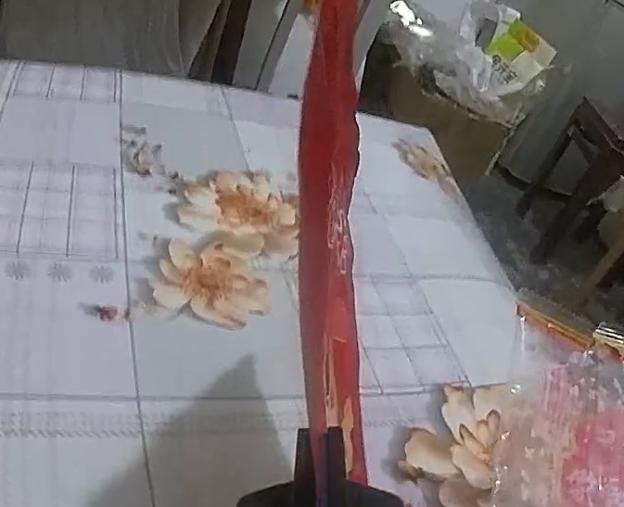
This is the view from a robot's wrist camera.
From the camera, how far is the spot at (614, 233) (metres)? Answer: 1.687
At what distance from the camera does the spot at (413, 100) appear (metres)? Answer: 1.471
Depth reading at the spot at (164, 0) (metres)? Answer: 1.181
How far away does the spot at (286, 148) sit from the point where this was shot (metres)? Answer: 0.487
